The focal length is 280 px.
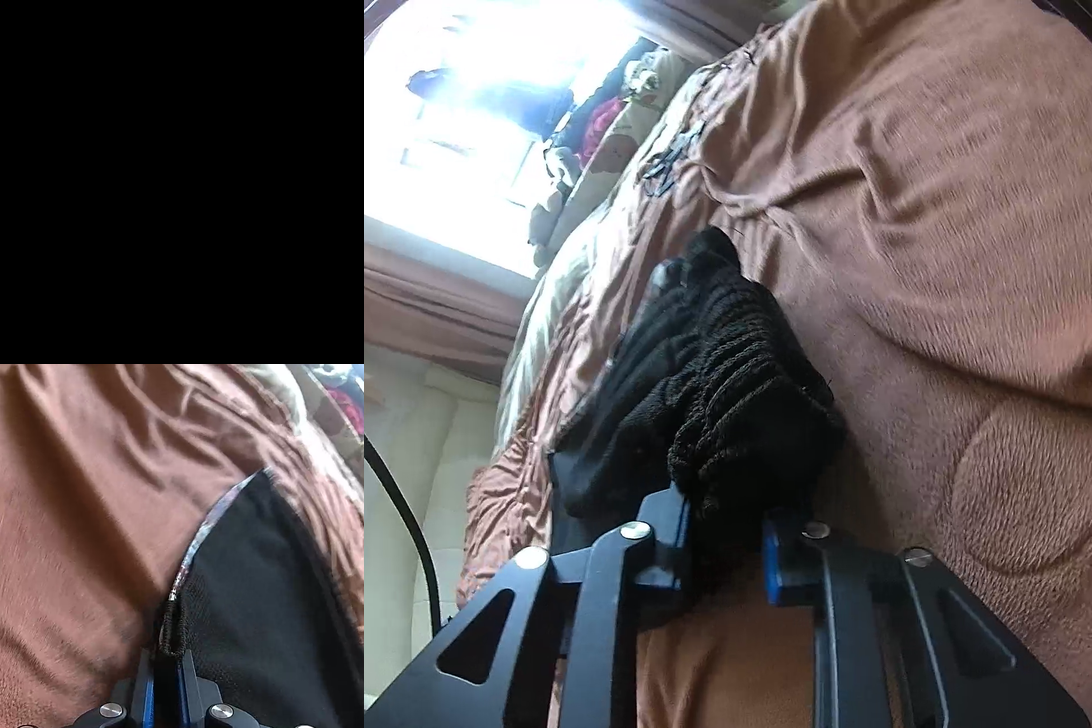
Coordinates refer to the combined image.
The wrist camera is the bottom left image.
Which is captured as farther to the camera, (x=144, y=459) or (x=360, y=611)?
(x=360, y=611)

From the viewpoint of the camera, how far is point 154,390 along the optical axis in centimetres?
27.4

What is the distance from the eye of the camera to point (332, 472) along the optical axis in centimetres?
78.5

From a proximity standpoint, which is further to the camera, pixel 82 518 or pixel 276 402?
pixel 276 402

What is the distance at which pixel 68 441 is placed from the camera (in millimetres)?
171

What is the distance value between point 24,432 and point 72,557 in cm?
10.3

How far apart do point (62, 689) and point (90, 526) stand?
97mm

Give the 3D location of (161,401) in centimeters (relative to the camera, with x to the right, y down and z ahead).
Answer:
(-1.9, -16.1, 27.5)

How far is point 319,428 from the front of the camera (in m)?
1.065

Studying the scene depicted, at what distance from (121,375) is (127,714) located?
29.4 centimetres

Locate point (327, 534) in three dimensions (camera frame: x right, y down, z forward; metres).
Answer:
(0.223, -0.024, 0.384)

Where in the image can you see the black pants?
[268, 587]

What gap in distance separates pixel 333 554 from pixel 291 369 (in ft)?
3.545

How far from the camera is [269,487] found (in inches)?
12.66

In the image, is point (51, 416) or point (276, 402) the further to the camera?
point (276, 402)

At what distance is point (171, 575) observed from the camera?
18.4 centimetres

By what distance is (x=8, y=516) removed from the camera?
0.432ft

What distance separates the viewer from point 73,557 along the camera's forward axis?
0.485 ft
